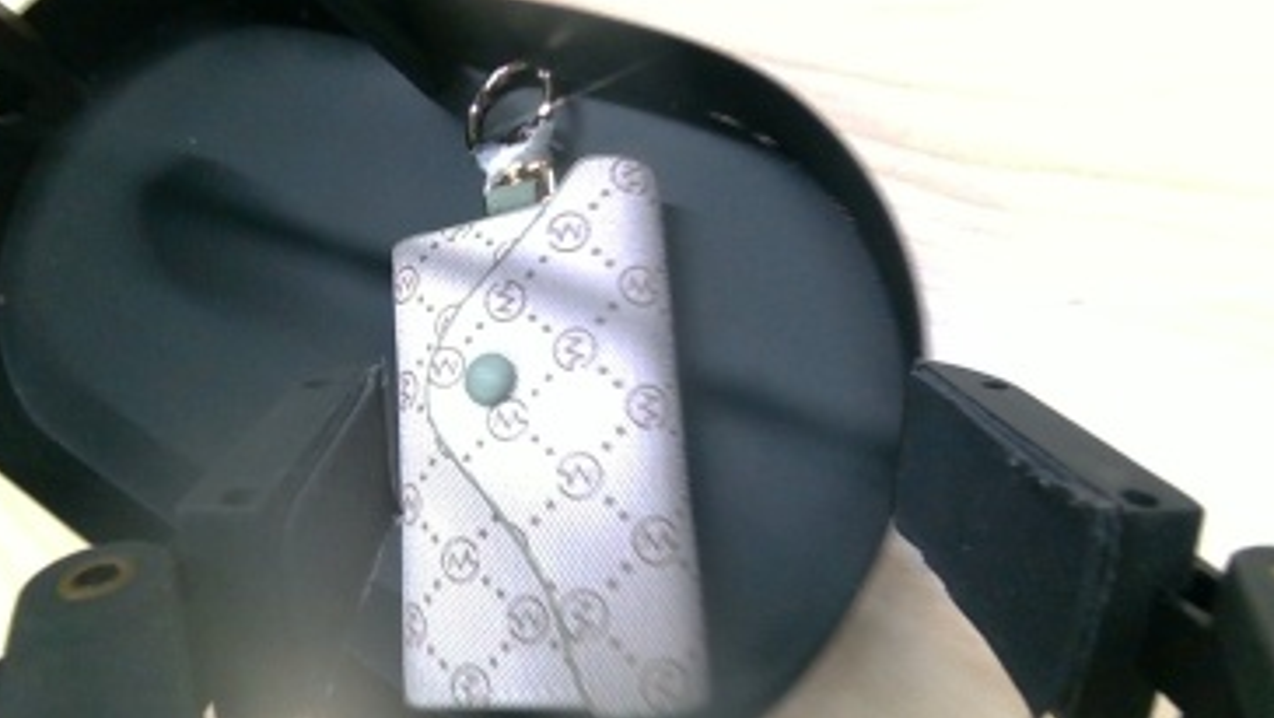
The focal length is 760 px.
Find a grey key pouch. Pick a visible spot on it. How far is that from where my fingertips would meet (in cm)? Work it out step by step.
Where the fingertips would meet: at (636, 404), depth ≈ 11.2 cm
Grey key pouch: at (544, 450), depth ≈ 14.8 cm
Forward = object depth - fingertip depth = 14.8 - 11.2 = 3.6 cm
Right of the fingertips ≈ -1.5 cm
Down from the fingertips ≈ 1.1 cm
Straight-line distance = sqrt(forward^2 + right^2 + down^2) = sqrt(3.6^2 + (-1.5)^2 + 1.1^2) = 4.1 cm
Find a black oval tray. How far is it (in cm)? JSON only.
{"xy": [47, 309], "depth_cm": 24.6}
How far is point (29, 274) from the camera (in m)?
0.253
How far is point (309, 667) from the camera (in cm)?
7.5
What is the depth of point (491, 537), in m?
0.149
